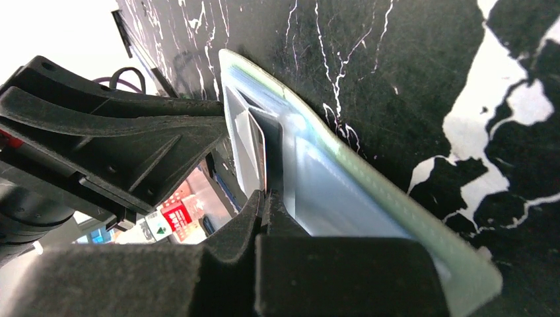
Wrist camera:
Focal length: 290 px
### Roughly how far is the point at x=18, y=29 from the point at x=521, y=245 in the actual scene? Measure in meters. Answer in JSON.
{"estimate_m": 0.689}

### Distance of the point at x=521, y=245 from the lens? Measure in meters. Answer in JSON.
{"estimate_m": 0.068}

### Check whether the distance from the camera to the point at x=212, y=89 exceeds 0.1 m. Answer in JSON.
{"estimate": true}

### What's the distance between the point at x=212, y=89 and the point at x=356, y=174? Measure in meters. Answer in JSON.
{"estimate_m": 0.158}

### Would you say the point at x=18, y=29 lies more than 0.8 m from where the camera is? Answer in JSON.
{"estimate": false}

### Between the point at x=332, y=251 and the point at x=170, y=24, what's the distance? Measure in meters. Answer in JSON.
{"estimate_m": 0.281}

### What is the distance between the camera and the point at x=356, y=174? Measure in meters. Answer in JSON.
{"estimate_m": 0.103}

